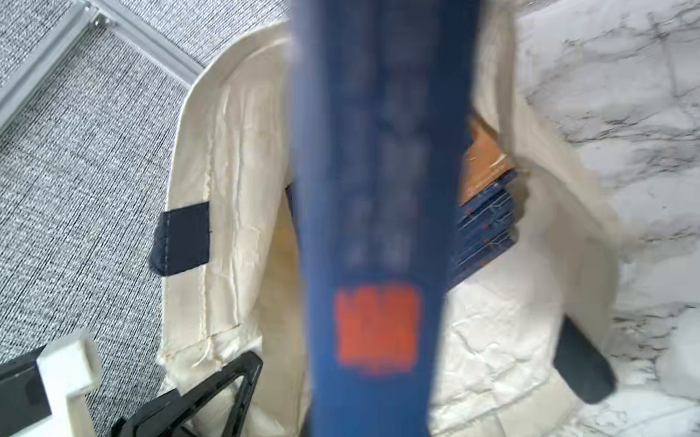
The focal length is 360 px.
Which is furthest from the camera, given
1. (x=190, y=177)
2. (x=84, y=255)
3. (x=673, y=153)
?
(x=84, y=255)

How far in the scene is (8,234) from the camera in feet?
1.849

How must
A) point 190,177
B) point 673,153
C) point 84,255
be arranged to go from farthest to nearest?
point 84,255
point 673,153
point 190,177

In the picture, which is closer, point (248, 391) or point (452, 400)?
point (248, 391)

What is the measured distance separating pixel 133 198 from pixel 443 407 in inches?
24.09

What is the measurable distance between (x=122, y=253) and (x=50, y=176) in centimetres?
15.7

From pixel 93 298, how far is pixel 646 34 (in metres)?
0.826

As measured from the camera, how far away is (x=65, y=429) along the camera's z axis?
0.223 meters

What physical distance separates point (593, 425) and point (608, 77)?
0.291m

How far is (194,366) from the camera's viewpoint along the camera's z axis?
25.1cm

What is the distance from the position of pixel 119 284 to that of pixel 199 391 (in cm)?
49.2

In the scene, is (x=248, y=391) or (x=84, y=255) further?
(x=84, y=255)

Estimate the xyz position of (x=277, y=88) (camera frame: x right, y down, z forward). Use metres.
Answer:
(-0.054, -0.092, 0.265)

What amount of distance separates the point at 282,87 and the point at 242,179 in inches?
2.81

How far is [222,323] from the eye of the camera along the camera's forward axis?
26.1cm

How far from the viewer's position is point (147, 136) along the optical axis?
682mm

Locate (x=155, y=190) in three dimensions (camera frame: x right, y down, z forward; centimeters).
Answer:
(-36.1, -5.3, 69.1)

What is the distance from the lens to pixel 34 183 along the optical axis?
1.902 ft

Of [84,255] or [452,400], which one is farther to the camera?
[84,255]

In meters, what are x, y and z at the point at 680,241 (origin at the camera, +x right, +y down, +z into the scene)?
(0.240, 0.015, 0.254)

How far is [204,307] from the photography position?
0.249 metres

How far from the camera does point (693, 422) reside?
0.222m

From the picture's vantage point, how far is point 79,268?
2.024 feet
